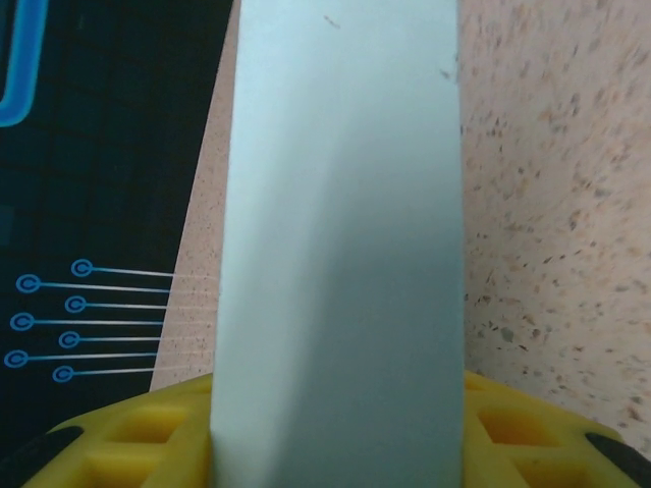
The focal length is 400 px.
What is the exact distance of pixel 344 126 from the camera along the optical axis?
0.219ft

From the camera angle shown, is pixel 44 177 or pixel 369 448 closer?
pixel 369 448

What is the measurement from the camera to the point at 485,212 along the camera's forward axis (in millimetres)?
150

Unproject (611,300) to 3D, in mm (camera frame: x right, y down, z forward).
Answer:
(84, 16, 115)

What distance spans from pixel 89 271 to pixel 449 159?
39.7cm

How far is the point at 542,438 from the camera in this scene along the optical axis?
62 mm

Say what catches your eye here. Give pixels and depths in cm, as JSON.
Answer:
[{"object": "paper box", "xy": [340, 233], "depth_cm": 6.6}]

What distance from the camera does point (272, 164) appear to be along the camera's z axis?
0.066 meters

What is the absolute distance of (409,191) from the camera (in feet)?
0.217

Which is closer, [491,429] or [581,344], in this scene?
[491,429]

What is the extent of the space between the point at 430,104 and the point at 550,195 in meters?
0.087

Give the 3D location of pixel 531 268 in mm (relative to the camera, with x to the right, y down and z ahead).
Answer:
(70, 8, 134)

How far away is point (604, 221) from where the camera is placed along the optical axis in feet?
0.389

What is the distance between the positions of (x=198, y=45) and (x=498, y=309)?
0.365 m

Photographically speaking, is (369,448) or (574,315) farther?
(574,315)

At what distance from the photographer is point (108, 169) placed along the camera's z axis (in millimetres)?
361

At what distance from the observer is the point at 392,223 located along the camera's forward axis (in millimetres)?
66

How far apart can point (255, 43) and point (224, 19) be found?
14.71 inches
